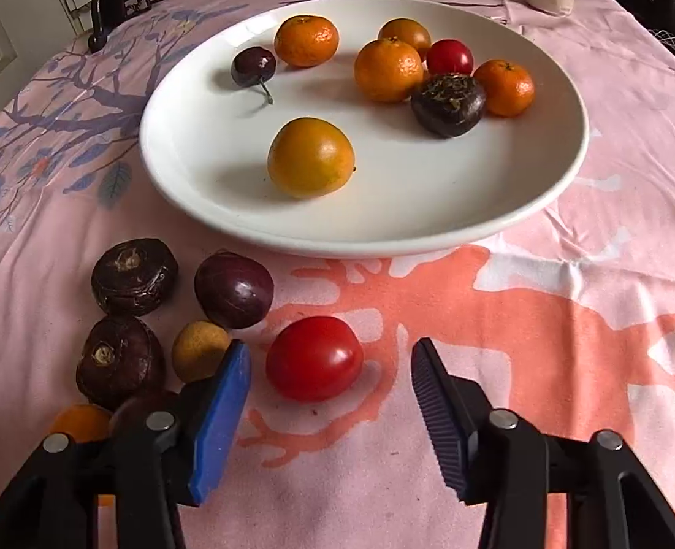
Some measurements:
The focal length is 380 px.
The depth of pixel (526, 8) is 0.308 metres.
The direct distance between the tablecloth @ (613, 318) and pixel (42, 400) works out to 0.264 metres.
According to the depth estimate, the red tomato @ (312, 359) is 0.117 metres from the camera.
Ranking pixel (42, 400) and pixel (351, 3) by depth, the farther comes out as pixel (351, 3).
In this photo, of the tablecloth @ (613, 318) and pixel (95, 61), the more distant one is pixel (95, 61).
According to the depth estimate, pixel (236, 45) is 0.237 metres from the camera.
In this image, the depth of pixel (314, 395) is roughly 0.119 metres.
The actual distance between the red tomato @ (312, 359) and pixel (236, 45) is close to 0.241 metres.
